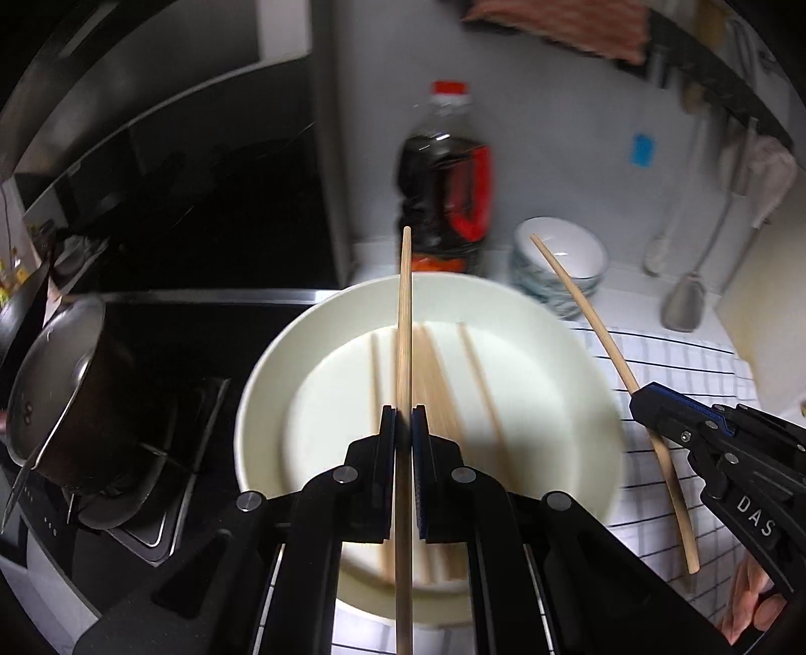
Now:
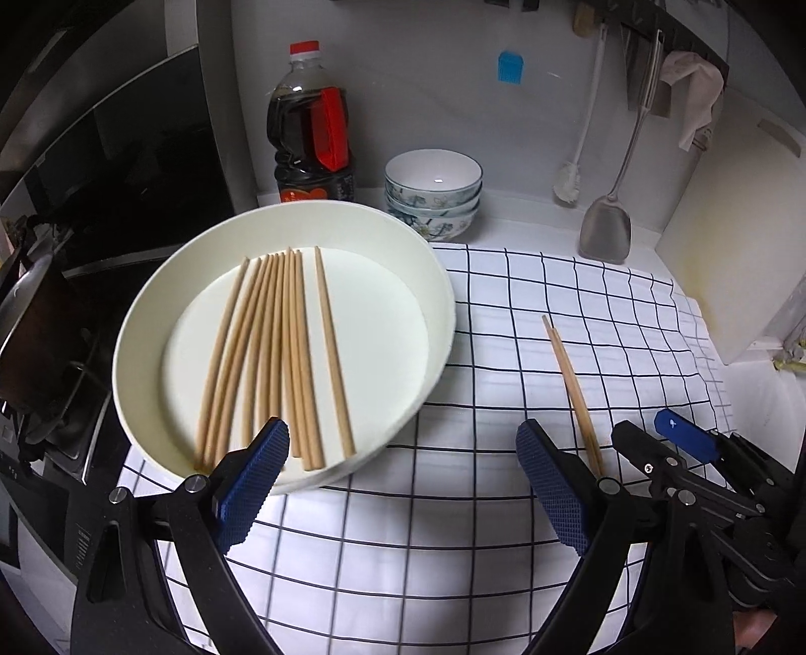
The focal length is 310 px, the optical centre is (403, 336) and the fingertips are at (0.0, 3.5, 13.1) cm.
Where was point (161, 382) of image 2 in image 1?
[283, 464]
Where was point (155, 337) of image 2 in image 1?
[274, 411]
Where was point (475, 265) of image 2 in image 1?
[595, 348]
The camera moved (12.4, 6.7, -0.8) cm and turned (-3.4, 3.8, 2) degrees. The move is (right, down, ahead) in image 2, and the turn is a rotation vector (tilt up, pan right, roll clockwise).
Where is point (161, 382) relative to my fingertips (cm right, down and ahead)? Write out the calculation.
Match in image 1: (283, 464)
Lens distortion: too large to triangulate
Depth by eye: about 22.2 cm
Right of the camera: about -22.6 cm
Down from the camera: about 4.3 cm
Offset = (right, down, depth) - fingertips = (-22.6, 4.3, 22.2) - (0.0, 3.5, 13.1) = (-22.6, 0.8, 9.1) cm
If I closed now, would that point be between the fingertips? no
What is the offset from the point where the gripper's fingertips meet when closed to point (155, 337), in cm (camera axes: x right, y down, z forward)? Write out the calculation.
Match in image 1: (274, 411)
Lens distortion: too large to triangulate
Depth by eye: about 23.3 cm
Right of the camera: about -24.4 cm
Down from the camera: about 0.0 cm
Offset = (right, down, depth) - fingertips = (-24.4, 0.0, 23.3) - (0.0, 3.5, 13.1) = (-24.4, -3.5, 10.2) cm
If I closed now, would that point be between the fingertips? no
